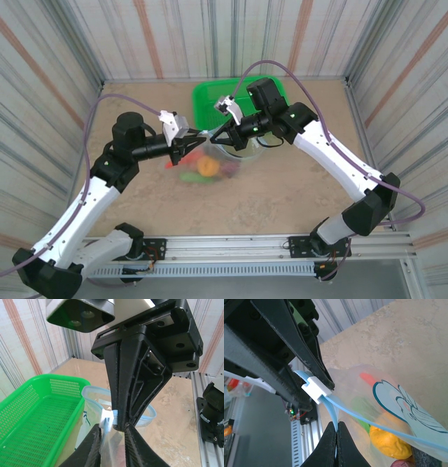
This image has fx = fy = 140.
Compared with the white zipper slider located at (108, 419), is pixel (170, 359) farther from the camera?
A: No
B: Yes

B

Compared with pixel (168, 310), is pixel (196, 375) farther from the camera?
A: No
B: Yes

B

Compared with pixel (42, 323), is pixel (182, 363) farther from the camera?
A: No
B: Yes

A

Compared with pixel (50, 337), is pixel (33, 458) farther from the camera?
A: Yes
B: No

B

